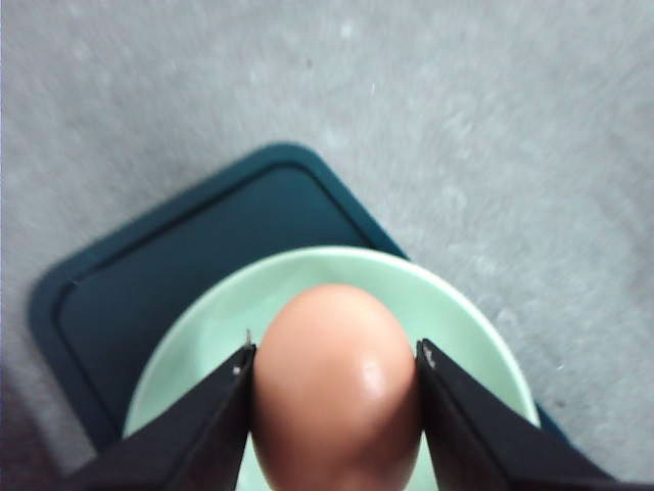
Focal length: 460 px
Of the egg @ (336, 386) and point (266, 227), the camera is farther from point (266, 227).
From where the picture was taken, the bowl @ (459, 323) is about 181 millimeters away.
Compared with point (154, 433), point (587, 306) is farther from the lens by 165 millimeters.
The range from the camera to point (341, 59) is 306 millimeters.
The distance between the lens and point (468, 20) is 327 millimeters.
